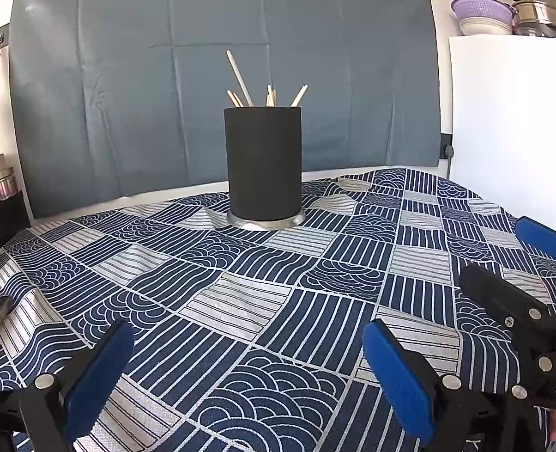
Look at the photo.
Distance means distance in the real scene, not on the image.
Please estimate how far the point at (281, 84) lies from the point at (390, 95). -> 33.0 cm.
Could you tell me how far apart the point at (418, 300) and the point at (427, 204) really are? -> 32.1 cm.
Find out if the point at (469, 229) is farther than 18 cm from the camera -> Yes.
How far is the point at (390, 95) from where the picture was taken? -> 69.2 cm.
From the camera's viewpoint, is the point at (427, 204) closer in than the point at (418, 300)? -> No.
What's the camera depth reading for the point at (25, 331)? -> 16.6 cm.
